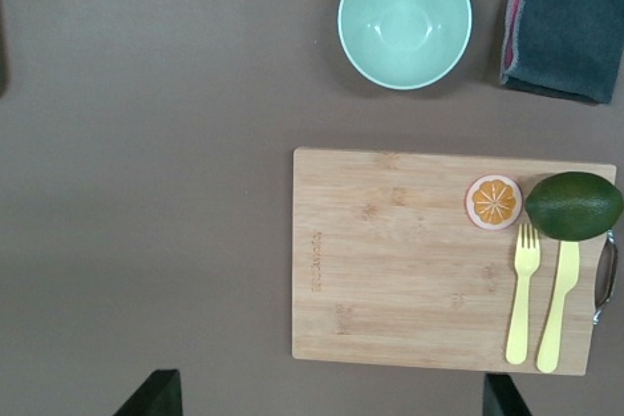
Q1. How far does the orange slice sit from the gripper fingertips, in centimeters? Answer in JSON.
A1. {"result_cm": 39.0}

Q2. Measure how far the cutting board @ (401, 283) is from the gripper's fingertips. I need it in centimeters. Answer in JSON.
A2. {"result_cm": 39.4}

